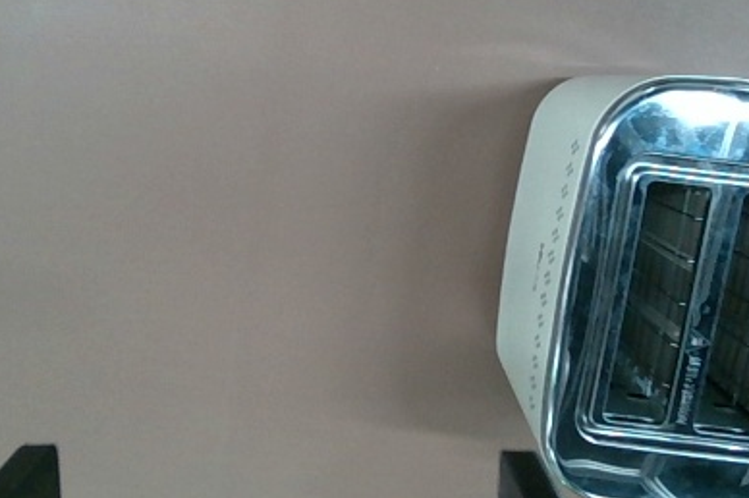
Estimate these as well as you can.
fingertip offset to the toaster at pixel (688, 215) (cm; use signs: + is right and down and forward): [21.1, -1.8, 25.5]
